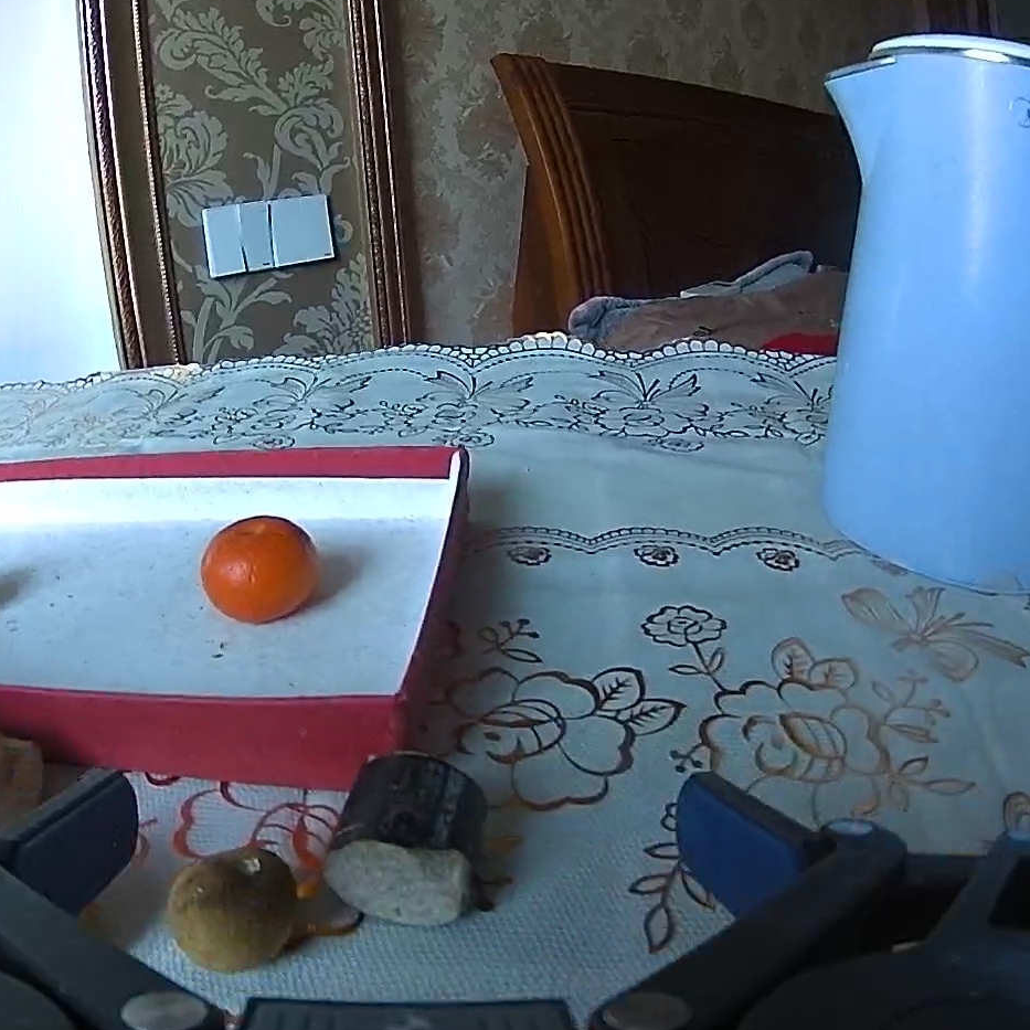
the orange at <262, 567>, width
a. 20.8 centimetres b. 45.4 centimetres c. 9.5 centimetres d. 4.3 centimetres
d
What is the true 3D distance from the tray at <96, 647> to the pale blue kettle at <985, 397>?
a. 21.4 centimetres b. 37.0 centimetres c. 7.2 centimetres d. 12.4 centimetres
b
